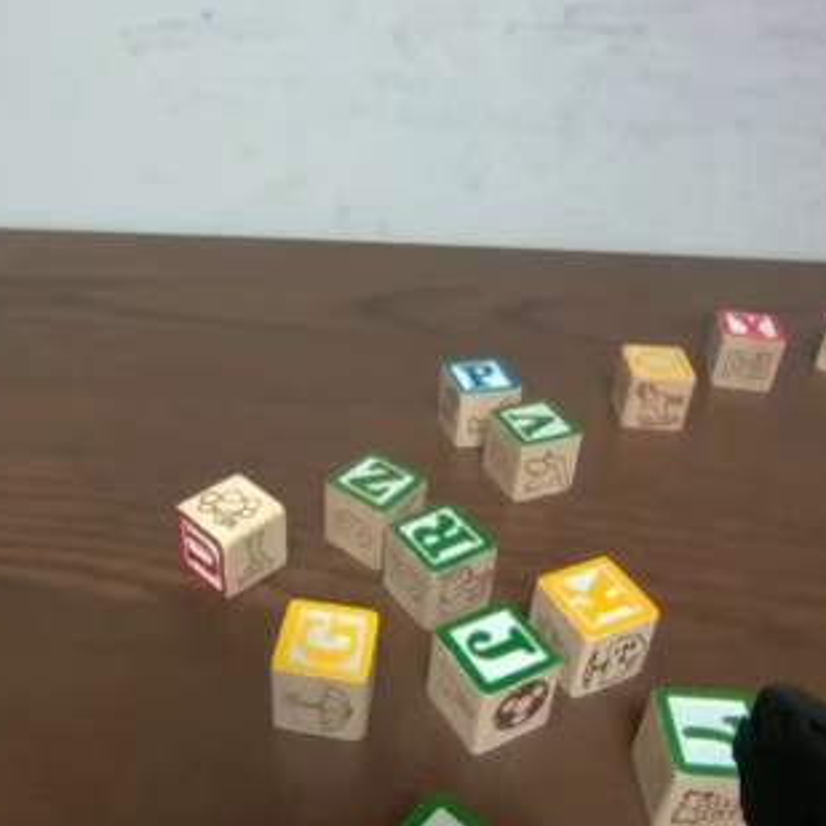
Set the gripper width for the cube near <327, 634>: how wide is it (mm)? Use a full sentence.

The width across the cube near <327, 634> works out to 31mm.

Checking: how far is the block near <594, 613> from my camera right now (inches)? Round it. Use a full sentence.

Looking through the camera, the block near <594, 613> is about 11in away.

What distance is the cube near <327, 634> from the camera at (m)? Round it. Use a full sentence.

From where the picture was taken, the cube near <327, 634> is about 0.28m away.

